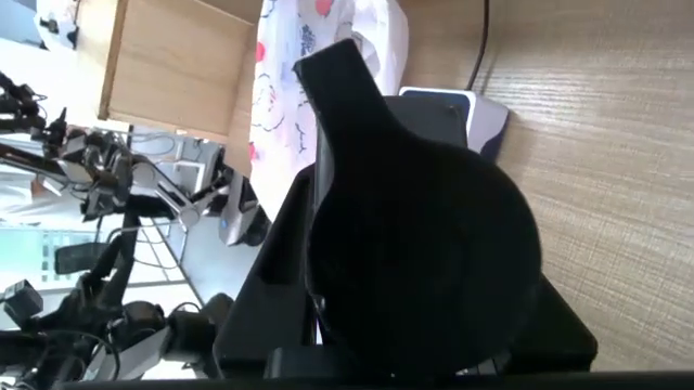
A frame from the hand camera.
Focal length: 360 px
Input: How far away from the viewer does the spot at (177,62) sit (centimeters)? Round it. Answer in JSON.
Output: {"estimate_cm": 74}
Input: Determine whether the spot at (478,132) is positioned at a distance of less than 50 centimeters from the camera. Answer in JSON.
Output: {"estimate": true}
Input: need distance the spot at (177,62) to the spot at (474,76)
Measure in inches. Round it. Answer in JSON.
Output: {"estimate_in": 25}
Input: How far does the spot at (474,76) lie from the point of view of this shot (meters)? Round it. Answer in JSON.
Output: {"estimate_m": 0.36}
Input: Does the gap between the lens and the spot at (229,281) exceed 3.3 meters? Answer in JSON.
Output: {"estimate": false}
